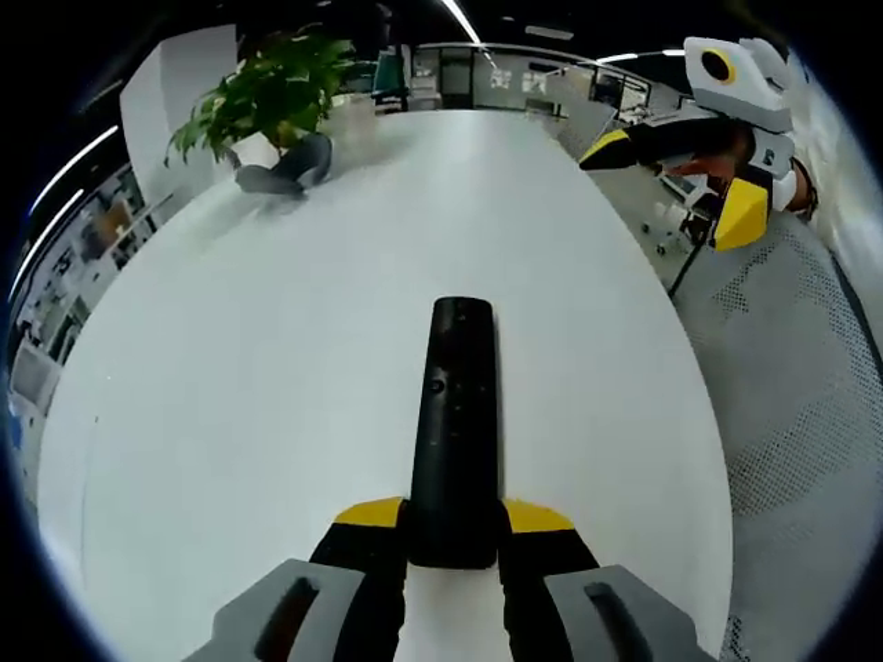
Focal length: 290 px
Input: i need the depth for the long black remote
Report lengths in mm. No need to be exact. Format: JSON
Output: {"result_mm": 102}
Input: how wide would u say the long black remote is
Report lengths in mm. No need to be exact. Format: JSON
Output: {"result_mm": 36}
